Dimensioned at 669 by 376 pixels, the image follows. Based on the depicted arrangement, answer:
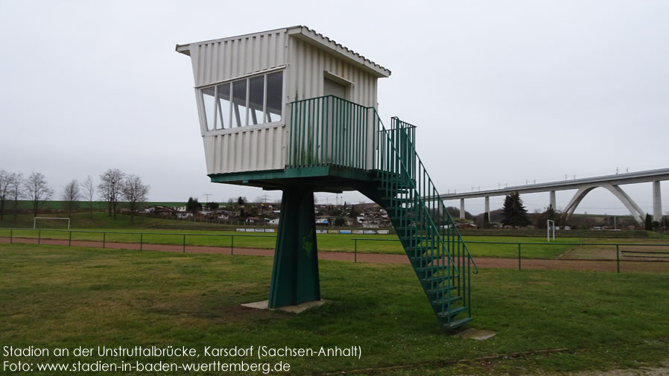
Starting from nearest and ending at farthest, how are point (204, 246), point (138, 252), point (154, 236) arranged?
point (138, 252) < point (204, 246) < point (154, 236)

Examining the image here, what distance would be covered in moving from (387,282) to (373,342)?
25.1 ft

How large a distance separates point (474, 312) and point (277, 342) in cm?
497

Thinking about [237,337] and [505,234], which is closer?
[237,337]

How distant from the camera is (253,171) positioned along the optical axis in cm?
1023

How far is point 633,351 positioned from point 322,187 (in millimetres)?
7489

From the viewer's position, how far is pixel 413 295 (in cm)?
1310

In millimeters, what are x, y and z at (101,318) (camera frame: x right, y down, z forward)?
(-5036, 2820, 9898)

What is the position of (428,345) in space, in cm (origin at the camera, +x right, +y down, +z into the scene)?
(164, 273, 795)

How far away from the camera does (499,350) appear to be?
7566mm

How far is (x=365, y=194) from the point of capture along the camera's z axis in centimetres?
1045

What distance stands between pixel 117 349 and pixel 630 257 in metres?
26.6

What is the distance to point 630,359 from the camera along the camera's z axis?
723 cm

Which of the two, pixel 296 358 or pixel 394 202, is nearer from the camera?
pixel 296 358

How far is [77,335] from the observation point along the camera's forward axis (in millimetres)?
8422

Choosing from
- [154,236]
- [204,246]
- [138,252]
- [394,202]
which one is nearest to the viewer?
[394,202]

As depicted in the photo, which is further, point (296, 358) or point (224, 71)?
point (224, 71)

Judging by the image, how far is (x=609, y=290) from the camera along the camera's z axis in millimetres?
13898

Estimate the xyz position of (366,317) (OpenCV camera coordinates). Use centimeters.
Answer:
(72, 288, 1017)

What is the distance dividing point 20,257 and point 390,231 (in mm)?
55768

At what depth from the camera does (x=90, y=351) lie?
7.45m

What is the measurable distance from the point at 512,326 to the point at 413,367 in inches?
141

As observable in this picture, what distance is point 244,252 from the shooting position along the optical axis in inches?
1208
